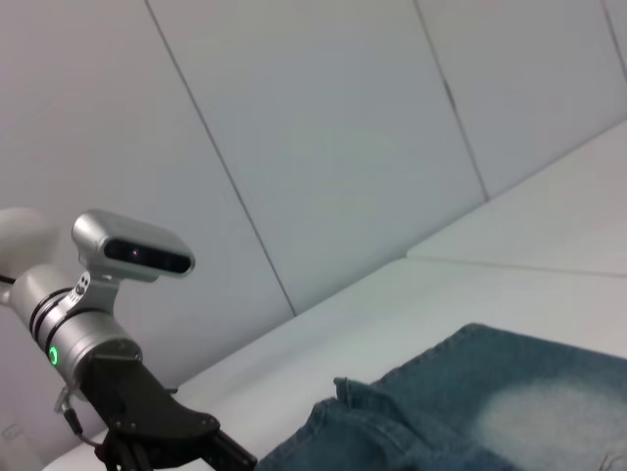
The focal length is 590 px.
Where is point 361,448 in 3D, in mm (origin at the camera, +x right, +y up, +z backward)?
(33, -166, -468)

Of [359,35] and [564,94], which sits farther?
[564,94]

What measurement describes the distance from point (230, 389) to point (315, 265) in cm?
25.2

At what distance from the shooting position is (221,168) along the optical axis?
33.70 inches

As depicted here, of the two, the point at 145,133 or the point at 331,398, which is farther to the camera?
the point at 145,133

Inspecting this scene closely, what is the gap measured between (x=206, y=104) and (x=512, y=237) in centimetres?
46.2

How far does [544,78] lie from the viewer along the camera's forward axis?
104.4cm

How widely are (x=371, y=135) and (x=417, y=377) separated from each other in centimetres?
47.8

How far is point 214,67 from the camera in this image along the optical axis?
0.838 meters

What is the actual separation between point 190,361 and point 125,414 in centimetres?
45.0

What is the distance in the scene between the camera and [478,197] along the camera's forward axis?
40.11 inches

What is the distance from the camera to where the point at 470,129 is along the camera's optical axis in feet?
3.281

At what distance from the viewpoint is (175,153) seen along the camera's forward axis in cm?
83.2

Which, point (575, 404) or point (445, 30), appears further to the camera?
point (445, 30)

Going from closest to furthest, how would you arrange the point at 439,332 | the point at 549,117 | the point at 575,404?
1. the point at 575,404
2. the point at 439,332
3. the point at 549,117

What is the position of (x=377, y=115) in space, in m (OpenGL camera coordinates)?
(0.092, 0.192, -0.936)

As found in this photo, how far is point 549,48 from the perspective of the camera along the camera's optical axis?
1.042 m

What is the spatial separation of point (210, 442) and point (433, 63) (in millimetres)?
733

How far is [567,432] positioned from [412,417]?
0.377ft

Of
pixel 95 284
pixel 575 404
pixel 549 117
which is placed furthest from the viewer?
pixel 549 117

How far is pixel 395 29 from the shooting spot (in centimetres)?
93.3

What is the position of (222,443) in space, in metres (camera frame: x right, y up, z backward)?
(-0.069, -0.148, -0.429)

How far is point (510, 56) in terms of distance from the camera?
3.328 feet
